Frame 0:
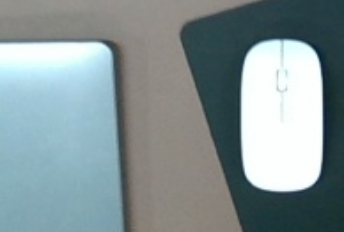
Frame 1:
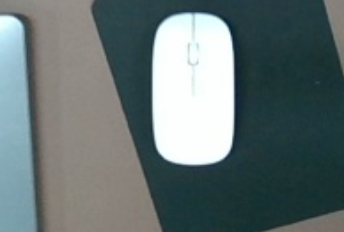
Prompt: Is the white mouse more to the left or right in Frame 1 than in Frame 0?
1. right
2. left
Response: 2. left

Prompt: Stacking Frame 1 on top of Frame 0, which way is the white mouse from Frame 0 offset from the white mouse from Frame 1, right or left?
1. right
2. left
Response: 1. right

